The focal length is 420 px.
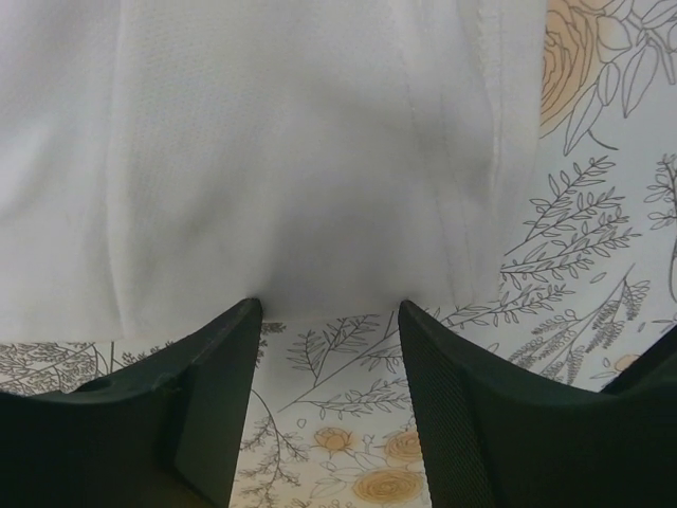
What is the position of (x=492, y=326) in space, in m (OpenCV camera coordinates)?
(0.063, 0.026, 0.159)

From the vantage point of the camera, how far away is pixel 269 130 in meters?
0.115

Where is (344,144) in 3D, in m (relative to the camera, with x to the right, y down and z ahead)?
(0.004, -0.032, 0.117)

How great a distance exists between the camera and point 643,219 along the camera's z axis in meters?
0.133

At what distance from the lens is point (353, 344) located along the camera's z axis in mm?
163

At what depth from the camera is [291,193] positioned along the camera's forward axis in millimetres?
126

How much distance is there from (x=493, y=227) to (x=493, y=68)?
4.9cm

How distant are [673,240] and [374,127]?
0.362 feet

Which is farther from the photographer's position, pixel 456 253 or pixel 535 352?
pixel 535 352

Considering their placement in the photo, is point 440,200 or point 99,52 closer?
point 99,52

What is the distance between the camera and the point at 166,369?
0.083 metres

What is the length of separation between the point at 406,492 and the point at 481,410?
0.659 ft

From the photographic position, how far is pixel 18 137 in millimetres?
114

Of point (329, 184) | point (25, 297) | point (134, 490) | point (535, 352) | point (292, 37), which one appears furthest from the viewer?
point (535, 352)

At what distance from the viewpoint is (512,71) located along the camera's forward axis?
10.7cm

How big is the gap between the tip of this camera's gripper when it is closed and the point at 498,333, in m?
0.069

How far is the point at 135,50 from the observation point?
102 mm

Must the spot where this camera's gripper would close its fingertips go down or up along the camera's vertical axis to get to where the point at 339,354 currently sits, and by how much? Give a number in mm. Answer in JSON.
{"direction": "down", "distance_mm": 21}

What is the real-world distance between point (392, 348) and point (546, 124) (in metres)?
0.096

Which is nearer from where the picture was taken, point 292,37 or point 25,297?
point 292,37

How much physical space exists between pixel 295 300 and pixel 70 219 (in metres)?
0.077

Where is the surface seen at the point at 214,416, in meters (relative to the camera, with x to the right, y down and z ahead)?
(-0.026, 0.035, 0.092)

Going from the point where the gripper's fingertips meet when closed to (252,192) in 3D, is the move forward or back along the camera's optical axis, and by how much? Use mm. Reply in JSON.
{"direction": "back", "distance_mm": 24}

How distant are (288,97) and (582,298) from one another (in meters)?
0.127

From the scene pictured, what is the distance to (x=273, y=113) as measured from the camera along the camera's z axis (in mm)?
112

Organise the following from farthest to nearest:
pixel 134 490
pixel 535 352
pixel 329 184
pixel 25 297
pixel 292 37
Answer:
pixel 535 352
pixel 25 297
pixel 329 184
pixel 292 37
pixel 134 490

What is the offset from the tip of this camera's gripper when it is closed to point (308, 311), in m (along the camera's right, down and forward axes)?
(-0.007, 0.002, 0.004)
